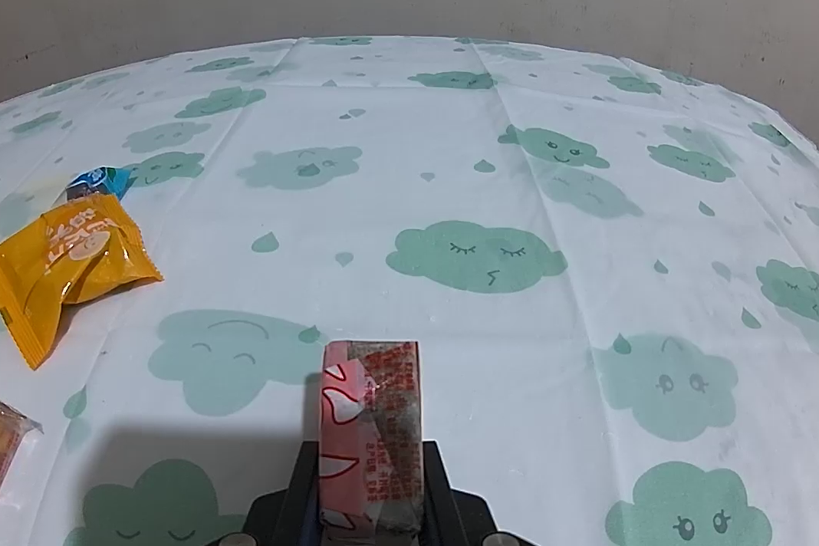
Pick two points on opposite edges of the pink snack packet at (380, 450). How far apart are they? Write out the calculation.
Physical size ≈ 2.3 cm
Opposite edges: (320, 450), (421, 450)
Apparent size = 421 − 320 = 101 px
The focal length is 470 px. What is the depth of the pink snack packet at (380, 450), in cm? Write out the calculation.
Depth = focal length × physical size ÷ apparent size = 470 × 2.3 ÷ 101 = 10.7 cm
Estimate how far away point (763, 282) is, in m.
0.174
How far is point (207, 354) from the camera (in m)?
0.160
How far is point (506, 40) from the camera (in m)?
0.927
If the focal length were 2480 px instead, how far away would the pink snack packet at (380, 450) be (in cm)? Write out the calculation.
Depth = focal length × physical size ÷ apparent size = 2480 × 2.3 ÷ 101 = 56.5 cm
